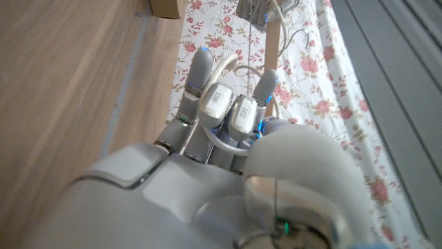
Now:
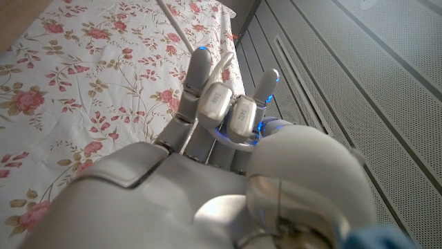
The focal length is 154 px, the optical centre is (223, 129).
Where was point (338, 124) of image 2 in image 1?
out of view
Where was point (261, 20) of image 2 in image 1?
out of view
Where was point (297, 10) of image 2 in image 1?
out of view
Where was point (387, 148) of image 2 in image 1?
out of view
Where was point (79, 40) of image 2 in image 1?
hidden
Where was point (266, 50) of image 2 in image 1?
out of view
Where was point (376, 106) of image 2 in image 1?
out of view
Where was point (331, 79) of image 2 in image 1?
out of view
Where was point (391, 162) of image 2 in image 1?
out of view
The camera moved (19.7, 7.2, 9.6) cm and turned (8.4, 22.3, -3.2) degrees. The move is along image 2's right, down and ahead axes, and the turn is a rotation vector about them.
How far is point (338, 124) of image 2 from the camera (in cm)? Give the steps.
In image 1: out of view, so can't triangulate
Estimated depth ≈ 111.8 cm
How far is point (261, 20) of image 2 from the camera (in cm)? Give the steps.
In image 1: out of view, so can't triangulate
Estimated depth ≈ 208.4 cm
